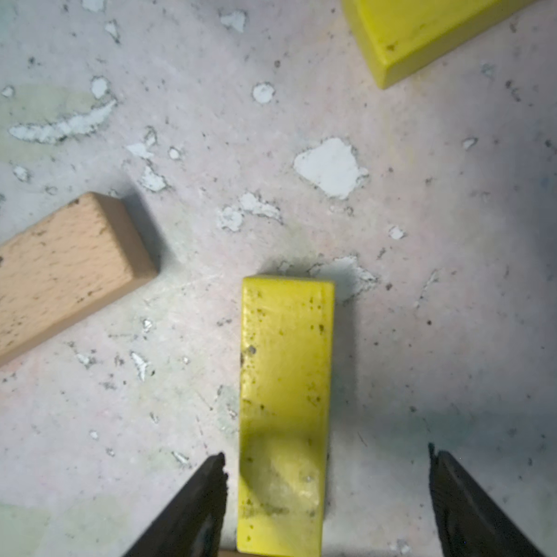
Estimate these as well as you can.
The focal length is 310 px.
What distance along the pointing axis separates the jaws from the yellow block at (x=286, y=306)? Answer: 22 millimetres.
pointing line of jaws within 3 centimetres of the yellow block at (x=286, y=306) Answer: No.
